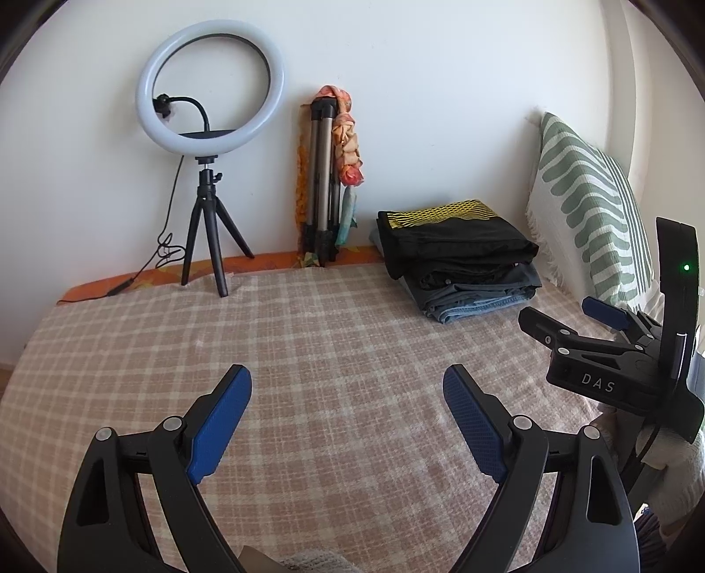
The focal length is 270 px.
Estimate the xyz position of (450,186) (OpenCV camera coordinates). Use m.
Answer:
(0.240, -0.246, 0.559)

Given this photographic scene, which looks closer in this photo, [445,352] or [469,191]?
[445,352]

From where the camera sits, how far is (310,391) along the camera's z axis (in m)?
0.274

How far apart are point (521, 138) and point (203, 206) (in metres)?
0.756

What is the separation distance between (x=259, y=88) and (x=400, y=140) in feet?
0.960

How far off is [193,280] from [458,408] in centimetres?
45.5

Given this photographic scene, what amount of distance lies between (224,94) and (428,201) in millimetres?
482

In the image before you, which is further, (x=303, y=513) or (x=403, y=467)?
(x=403, y=467)

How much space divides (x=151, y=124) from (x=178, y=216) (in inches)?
8.25

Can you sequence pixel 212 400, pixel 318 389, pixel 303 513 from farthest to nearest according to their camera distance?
pixel 318 389 → pixel 303 513 → pixel 212 400

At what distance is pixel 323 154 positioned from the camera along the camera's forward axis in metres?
0.398

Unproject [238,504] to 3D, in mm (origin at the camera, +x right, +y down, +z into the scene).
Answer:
(-93, 181, 162)

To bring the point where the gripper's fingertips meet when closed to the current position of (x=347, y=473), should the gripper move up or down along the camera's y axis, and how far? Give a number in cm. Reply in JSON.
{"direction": "down", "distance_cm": 12.5}

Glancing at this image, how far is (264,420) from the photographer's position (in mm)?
238

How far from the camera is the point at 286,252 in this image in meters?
0.552

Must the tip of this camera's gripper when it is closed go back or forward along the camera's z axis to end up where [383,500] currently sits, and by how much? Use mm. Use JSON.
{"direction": "forward", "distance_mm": 47}

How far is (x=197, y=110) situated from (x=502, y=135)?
0.675 m

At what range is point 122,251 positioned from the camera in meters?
0.437

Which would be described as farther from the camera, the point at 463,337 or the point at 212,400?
the point at 463,337

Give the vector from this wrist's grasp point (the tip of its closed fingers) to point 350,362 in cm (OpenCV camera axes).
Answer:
(0.4, 4.8, 18.2)

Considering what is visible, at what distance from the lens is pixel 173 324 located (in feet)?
1.117

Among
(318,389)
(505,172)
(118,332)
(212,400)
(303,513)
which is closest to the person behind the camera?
(212,400)

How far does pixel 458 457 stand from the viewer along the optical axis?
210 millimetres

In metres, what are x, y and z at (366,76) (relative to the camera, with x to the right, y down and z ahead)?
(0.036, -0.402, 0.384)

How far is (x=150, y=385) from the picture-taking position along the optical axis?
24.7cm

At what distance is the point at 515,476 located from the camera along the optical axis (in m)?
0.045

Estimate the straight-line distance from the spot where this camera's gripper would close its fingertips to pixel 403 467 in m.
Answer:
0.155
